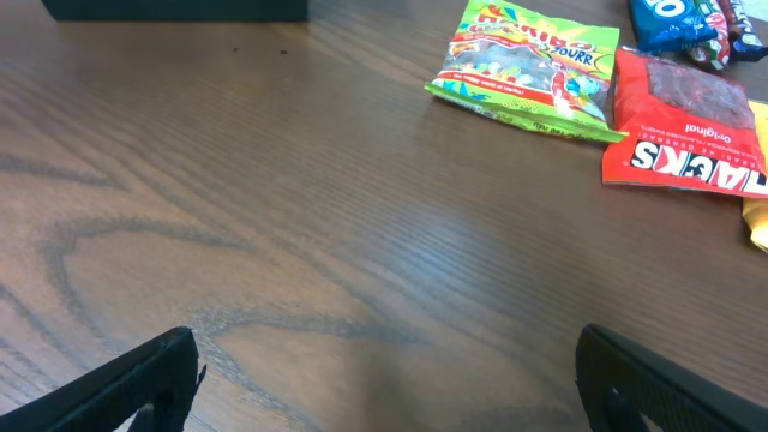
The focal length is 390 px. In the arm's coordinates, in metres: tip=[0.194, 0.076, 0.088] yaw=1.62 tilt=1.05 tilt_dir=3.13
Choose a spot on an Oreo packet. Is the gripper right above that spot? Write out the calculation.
Oreo packet: pixel (673, 29)
Where the gripper would land: (358, 418)
Error right in the picture ≈ 0.271 m
Error up in the picture ≈ 0.312 m
Picture right, in the arm's axes = (cos(yaw), sin(yaw)) = (cos(1.62), sin(1.62)) = (-0.049, 0.999)
Picture up, in the arm's axes = (-sin(yaw), cos(yaw)) = (-0.999, -0.049)
Move = error right * picture right + error up * picture up = 0.271 * (-0.049, 0.999) + 0.312 * (-0.999, -0.049) = (-0.325, 0.255) m
New position = tip + move = (0.194, 0.076) + (-0.325, 0.255) = (-0.131, 0.331) m
Distance to move = sqrt((-0.325)^2 + 0.255^2) = 0.413 m
Lined up (within 0.02 m)? 0.413 >= 0.02, so no
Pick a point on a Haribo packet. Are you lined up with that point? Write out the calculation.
Haribo packet: pixel (526, 72)
Where the gripper would land: (358, 418)
Error right in the picture ≈ 0.115 m
Error up in the picture ≈ 0.231 m
Picture right, in the arm's axes = (cos(yaw), sin(yaw)) = (cos(1.62), sin(1.62)) = (-0.049, 0.999)
Picture up, in the arm's axes = (-sin(yaw), cos(yaw)) = (-0.999, -0.049)
Move = error right * picture right + error up * picture up = 0.115 * (-0.049, 0.999) + 0.231 * (-0.999, -0.049) = (-0.236, 0.104) m
New position = tip + move = (0.194, 0.076) + (-0.236, 0.104) = (-0.042, 0.180) m
Distance to move = sqrt((-0.236)^2 + 0.104^2) = 0.258 m
Lined up (within 0.02 m)? 0.258 >= 0.02, so no
